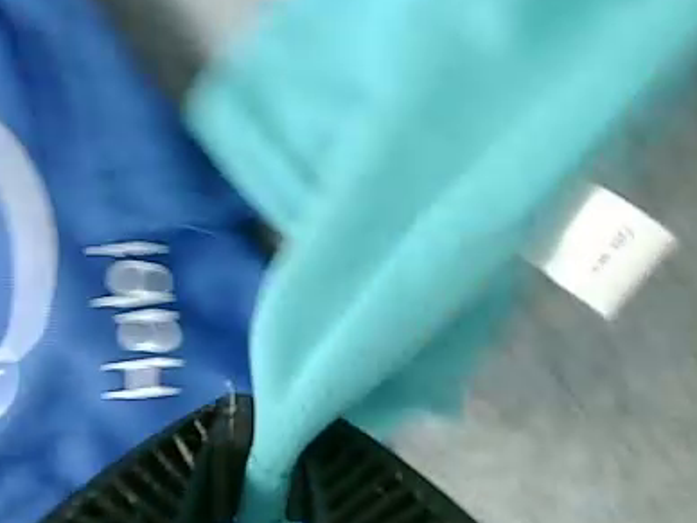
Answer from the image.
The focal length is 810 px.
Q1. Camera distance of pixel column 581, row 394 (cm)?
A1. 27.2

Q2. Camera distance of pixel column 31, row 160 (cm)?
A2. 28.0

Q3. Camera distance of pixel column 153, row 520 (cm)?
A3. 10.0

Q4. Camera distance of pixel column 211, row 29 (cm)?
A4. 29.5

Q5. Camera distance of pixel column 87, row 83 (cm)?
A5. 27.0

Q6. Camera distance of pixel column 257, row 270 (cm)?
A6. 28.1

